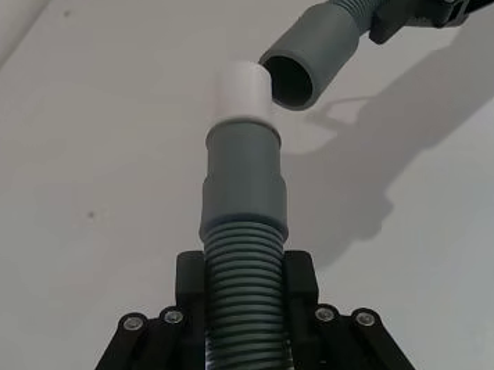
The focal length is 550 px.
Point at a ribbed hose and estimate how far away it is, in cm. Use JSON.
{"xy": [243, 250], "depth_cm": 15.5}
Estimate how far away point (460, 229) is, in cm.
33.6
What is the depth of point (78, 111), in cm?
44.7
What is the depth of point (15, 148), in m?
0.419
